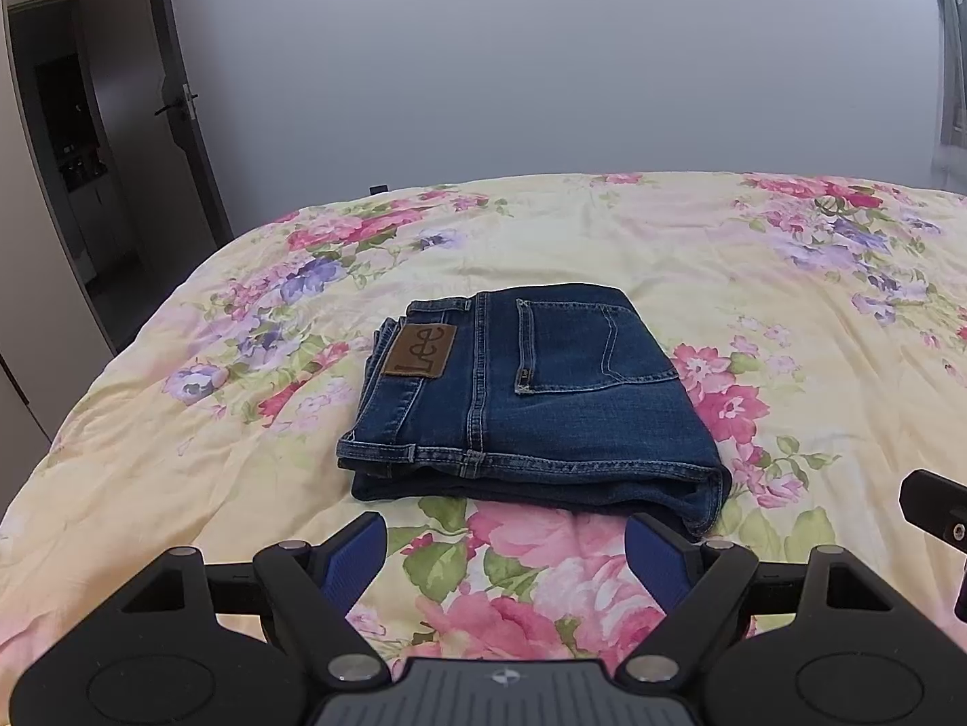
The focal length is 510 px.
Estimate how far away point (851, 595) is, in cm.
7.6
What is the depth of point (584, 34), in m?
1.522
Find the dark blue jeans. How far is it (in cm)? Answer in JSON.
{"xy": [556, 401], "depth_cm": 36.3}
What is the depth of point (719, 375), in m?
0.433
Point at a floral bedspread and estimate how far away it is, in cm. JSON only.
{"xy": [854, 334], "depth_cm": 45.0}
